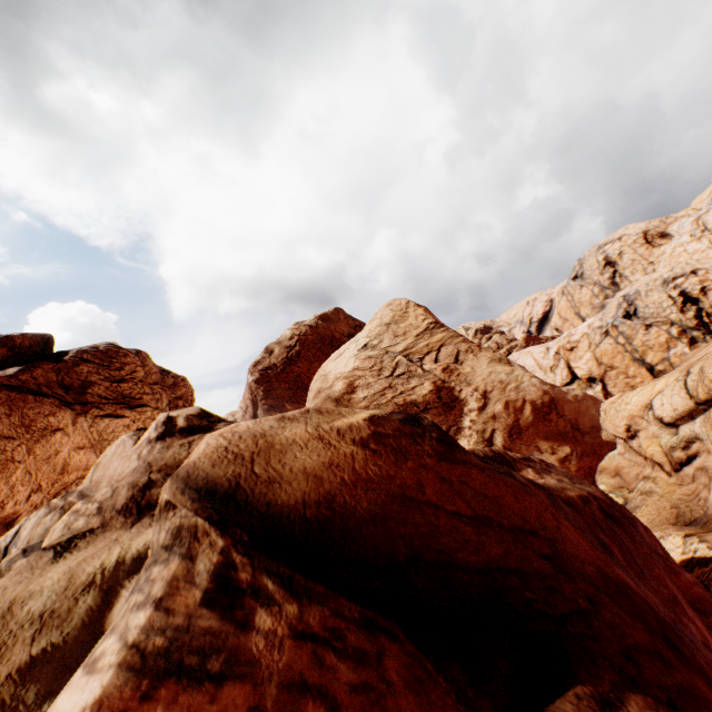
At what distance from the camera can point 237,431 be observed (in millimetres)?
5691

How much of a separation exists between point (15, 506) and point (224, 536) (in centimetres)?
2396

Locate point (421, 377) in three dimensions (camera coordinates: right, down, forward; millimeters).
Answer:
(6073, 2024, 33219)

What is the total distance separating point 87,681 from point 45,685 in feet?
6.55

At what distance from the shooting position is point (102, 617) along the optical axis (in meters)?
4.72

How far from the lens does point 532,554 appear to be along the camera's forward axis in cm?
480

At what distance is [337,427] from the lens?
559 cm

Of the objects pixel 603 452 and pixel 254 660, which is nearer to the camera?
pixel 254 660

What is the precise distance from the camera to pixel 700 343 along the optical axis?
38.0m

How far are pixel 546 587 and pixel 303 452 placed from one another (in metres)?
3.62

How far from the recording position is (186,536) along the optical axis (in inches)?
171

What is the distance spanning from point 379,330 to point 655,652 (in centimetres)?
3746

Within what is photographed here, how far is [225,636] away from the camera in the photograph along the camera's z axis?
139 inches

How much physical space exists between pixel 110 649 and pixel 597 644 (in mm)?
5138

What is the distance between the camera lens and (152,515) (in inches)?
254

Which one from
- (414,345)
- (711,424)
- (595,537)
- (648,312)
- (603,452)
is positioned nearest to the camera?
(595,537)

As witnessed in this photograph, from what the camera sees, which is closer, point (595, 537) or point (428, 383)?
point (595, 537)

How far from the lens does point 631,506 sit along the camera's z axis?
19172mm

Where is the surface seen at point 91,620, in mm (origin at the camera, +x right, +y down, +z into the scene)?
(-3462, 3462, 4664)

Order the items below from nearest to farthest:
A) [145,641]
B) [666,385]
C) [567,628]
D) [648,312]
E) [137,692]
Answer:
1. [137,692]
2. [145,641]
3. [567,628]
4. [666,385]
5. [648,312]

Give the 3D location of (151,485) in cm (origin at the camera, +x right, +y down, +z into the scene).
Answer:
(-402, 255, 702)

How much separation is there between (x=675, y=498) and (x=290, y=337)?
50.8 m

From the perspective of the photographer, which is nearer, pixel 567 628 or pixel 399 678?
pixel 399 678
